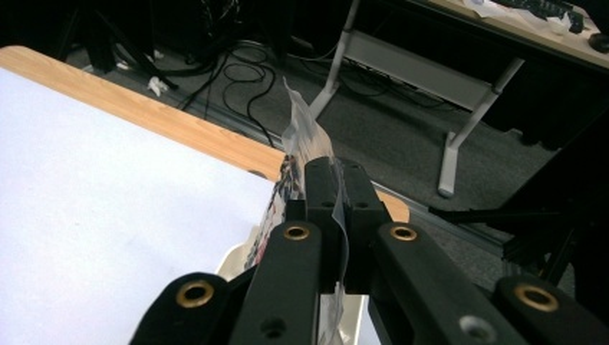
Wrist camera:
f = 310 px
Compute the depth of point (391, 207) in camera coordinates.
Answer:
50.4 centimetres
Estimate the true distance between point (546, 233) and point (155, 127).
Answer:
125.0 centimetres
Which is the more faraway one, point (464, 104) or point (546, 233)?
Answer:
point (464, 104)
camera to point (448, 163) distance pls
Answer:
151.1 centimetres
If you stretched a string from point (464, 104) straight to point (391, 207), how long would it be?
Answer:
123.9 centimetres
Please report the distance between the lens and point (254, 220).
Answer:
42.4 centimetres
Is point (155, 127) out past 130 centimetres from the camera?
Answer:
nope
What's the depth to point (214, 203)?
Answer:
42.8 centimetres
